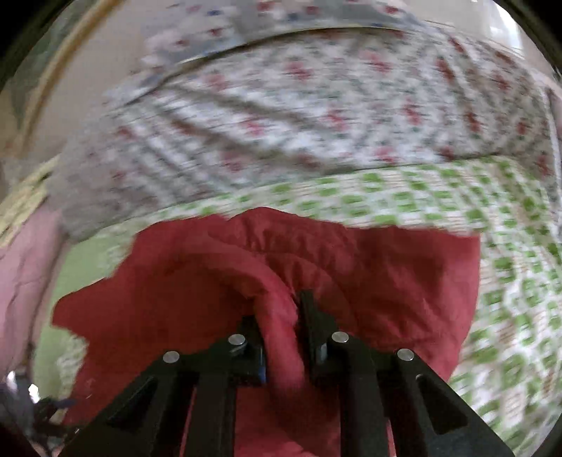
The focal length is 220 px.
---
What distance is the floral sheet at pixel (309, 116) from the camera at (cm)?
Close to 32.3 cm.
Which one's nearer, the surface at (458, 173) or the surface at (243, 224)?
The surface at (243, 224), by the look of it.
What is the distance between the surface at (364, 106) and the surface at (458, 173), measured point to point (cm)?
roughly 21.3 cm
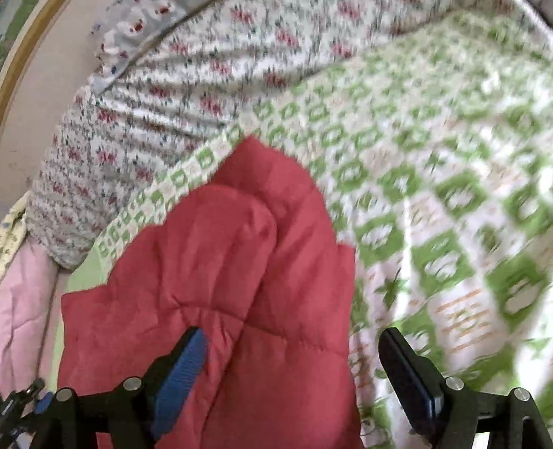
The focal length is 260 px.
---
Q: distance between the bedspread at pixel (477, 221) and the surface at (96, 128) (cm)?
Roughly 69.8 cm.
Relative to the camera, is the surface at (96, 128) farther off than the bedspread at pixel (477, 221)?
yes
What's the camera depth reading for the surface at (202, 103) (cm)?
I'd say 51.2 cm.
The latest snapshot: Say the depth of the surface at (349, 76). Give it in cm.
Maybe 41.3 cm.
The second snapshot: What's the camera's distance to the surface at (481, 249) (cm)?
Roughly 13.6 cm from the viewpoint.
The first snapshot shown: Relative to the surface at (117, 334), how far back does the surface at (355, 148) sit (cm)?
16.3 cm more distance.
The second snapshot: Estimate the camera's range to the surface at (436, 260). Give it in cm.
I'd say 15.5 cm.
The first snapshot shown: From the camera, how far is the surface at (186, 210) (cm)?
I'd say 43.1 cm.
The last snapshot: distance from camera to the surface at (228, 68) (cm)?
That's 46.9 cm.
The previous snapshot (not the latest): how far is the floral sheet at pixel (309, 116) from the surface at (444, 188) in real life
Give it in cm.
The distance is about 26.4 cm.
